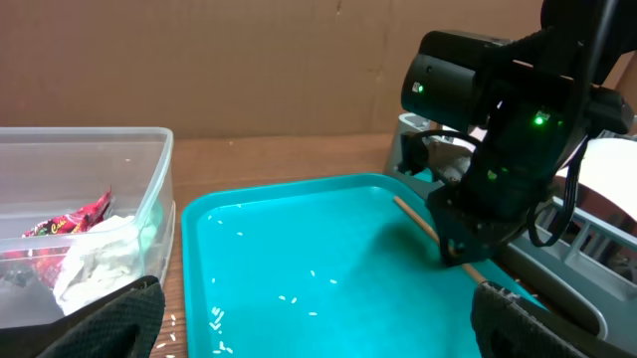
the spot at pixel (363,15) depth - 22 inches
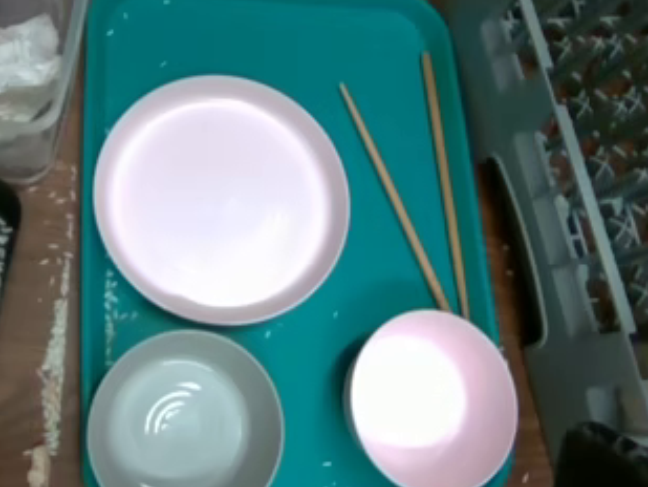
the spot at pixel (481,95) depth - 22 inches
